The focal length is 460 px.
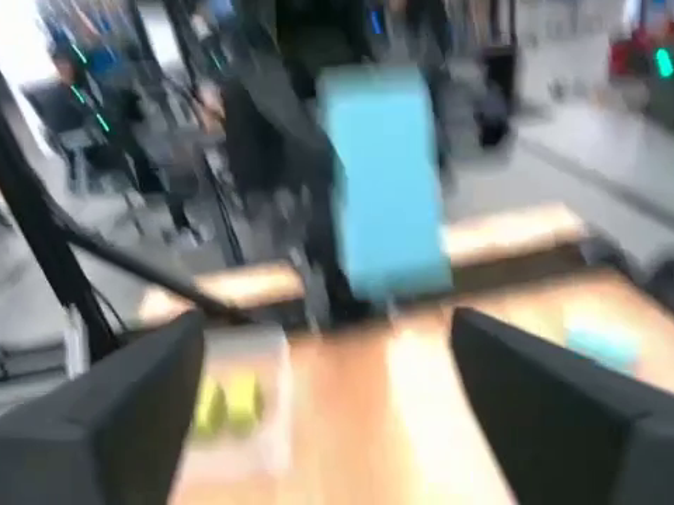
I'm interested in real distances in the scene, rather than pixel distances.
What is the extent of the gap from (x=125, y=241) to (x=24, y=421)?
9.633ft

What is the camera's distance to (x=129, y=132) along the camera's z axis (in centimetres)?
186.3

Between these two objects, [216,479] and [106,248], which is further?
[106,248]

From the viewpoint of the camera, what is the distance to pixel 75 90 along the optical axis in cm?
179.5

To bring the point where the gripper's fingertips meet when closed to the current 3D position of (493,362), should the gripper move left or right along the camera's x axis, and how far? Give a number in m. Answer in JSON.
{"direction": "right", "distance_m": 0.031}

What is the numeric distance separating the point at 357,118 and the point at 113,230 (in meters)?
3.092

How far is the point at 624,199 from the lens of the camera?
2474 millimetres

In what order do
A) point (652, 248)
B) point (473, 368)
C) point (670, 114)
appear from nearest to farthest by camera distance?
point (473, 368) < point (652, 248) < point (670, 114)

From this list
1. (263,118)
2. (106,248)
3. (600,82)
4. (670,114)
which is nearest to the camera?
(263,118)

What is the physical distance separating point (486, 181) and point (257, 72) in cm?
290.7

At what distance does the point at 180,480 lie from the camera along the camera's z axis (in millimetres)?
448

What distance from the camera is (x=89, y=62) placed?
170.1 centimetres

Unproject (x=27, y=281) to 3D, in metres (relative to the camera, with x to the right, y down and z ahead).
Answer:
(-1.949, 0.182, 2.638)

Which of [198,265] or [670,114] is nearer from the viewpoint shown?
[198,265]

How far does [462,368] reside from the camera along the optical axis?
4.08 inches

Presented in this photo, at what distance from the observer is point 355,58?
0.225m

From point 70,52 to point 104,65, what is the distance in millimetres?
134

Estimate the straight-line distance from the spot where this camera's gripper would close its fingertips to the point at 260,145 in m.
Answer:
0.116

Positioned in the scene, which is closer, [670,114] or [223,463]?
[223,463]

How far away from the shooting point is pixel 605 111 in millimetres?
3637

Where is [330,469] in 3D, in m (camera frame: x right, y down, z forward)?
(-0.008, 0.214, 0.448)

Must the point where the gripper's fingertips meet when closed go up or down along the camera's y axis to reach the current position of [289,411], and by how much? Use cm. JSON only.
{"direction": "down", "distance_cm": 15.2}

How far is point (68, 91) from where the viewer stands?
1833 mm

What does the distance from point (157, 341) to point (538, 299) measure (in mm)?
620

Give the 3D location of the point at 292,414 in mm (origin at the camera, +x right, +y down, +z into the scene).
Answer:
(-52, 184, 511)

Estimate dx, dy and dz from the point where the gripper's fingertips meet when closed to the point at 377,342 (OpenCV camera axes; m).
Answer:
(0.050, 0.100, 0.484)

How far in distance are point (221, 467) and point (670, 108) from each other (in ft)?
12.144
